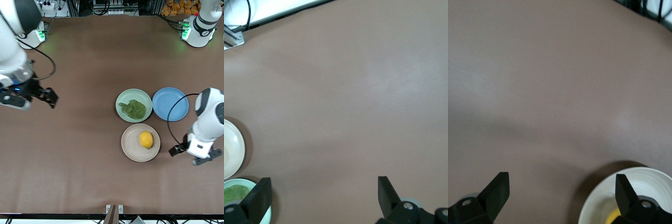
I can touch the cream plate at <656, 187> with my fingertips by moving 5.9 inches to the right, 2.9 inches down and 5.3 inches forward.
